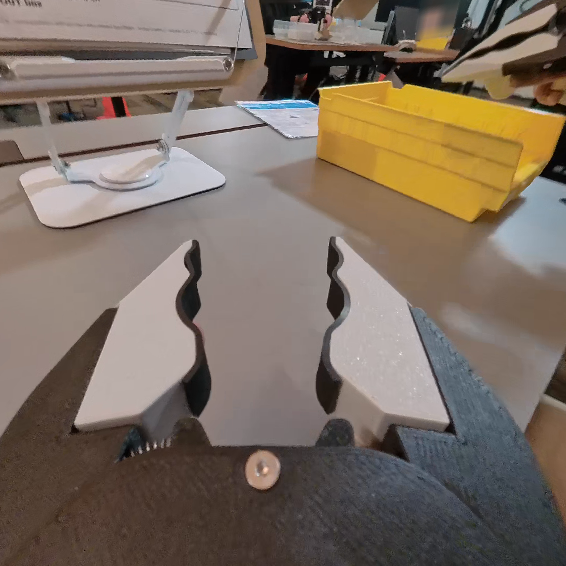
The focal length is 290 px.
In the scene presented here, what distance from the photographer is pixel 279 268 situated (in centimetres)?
28.2

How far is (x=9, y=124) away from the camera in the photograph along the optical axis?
2346mm

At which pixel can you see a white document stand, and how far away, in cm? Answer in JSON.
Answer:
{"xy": [123, 183], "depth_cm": 35.3}

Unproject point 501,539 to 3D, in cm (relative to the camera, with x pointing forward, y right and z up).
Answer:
(4.9, 3.4, -4.0)

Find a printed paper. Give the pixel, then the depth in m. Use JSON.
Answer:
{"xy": [281, 115], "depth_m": 0.682}

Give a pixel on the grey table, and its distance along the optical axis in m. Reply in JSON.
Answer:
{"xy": [296, 217], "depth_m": 0.354}

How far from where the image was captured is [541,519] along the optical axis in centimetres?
5.2

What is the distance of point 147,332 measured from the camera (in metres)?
0.08

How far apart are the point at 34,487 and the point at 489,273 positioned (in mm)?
368

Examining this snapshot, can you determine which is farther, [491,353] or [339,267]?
[491,353]

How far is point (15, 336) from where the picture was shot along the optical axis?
0.646 ft

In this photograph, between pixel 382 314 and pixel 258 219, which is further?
pixel 258 219

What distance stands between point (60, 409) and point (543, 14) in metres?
0.49

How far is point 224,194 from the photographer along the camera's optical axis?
377 mm

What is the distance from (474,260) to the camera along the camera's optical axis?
325 millimetres

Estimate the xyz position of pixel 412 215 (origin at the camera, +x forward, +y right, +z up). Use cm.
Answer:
(38.7, 16.8, 9.1)

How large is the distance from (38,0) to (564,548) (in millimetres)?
362

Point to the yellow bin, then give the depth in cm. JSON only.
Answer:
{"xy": [420, 156], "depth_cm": 38.1}

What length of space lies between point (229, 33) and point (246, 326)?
0.30 metres

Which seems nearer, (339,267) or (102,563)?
(102,563)

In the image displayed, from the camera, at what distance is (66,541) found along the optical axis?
0.04m
